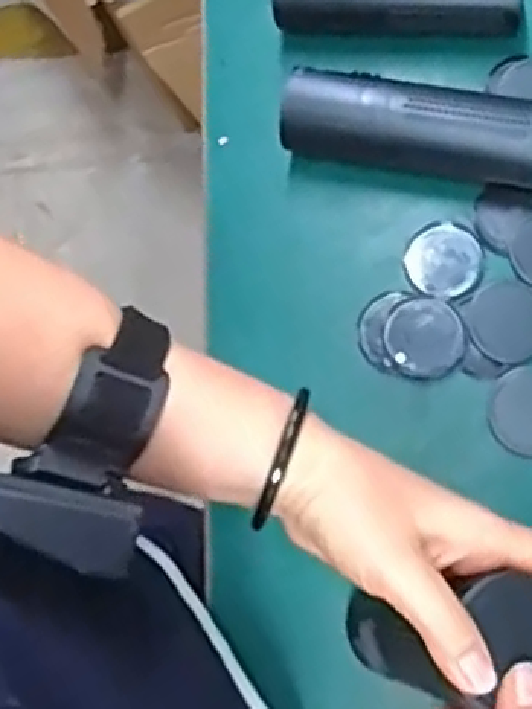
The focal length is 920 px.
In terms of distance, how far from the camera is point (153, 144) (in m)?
1.43

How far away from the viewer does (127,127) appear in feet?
4.70

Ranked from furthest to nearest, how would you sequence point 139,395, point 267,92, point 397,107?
point 267,92, point 397,107, point 139,395

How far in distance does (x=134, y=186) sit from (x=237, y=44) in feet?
2.77

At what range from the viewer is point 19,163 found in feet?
4.80

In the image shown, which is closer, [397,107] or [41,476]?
[41,476]

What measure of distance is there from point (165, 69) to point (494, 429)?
0.73 metres

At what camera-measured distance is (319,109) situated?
554 millimetres

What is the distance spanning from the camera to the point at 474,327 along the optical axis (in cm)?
55.9

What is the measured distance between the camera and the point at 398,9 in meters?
0.57

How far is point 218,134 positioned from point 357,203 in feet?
0.35

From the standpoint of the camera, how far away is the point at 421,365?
22.22 inches

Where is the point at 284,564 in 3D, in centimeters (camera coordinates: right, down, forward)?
(1.3, 12.1, 57.2)

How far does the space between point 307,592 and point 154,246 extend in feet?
3.13

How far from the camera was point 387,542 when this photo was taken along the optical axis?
366 millimetres

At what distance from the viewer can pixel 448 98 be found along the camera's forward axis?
0.54 metres

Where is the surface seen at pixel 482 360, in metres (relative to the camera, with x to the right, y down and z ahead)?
(0.131, 0.003, 0.555)

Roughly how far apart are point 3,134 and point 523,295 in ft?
3.72

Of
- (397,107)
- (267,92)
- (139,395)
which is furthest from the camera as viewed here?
(267,92)

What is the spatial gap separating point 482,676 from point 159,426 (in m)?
0.15

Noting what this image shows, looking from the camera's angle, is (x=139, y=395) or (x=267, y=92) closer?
(x=139, y=395)

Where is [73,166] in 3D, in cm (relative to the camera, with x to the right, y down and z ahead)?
(-29.5, -29.4, 145.3)

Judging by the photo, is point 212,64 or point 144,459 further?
point 212,64
